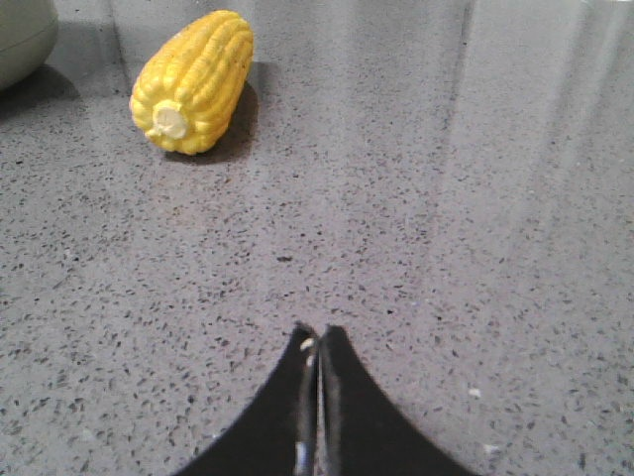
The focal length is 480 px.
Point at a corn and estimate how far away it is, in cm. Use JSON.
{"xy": [188, 88], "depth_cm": 23.9}
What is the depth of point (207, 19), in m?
0.320
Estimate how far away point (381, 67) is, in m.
0.387
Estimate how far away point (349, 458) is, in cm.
6.3
